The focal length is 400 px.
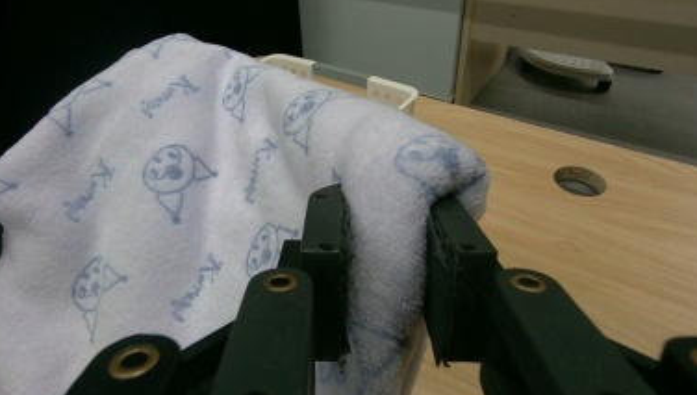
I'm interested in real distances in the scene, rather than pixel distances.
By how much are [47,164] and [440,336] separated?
15.8 cm

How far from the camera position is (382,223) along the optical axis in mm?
90

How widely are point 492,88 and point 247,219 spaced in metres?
1.808

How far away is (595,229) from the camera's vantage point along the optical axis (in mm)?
365

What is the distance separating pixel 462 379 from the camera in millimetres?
271

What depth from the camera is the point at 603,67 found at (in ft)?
5.388

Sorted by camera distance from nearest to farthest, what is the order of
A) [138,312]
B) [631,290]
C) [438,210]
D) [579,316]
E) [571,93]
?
[579,316], [438,210], [138,312], [631,290], [571,93]

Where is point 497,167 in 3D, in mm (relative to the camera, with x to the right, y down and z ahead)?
(162, -32, 439)

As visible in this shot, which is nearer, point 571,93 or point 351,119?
point 351,119

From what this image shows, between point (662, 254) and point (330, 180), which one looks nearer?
point (330, 180)

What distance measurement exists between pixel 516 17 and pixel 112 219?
1.438 m

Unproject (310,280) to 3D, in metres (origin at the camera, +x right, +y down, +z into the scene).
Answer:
(-0.007, 0.015, 0.071)

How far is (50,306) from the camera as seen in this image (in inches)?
5.64

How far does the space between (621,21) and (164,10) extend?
130.7cm

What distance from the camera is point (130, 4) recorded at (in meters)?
1.025

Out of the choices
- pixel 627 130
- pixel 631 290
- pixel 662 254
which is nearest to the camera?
pixel 631 290

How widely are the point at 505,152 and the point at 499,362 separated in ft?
1.393

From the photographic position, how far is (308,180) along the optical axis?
128mm

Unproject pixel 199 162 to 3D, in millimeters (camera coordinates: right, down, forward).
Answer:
(-59, -14, 159)

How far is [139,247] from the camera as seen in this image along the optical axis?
0.478 feet

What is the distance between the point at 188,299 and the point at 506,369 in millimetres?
105

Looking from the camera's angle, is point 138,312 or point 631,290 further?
point 631,290

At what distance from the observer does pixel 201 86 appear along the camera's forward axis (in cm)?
17.0
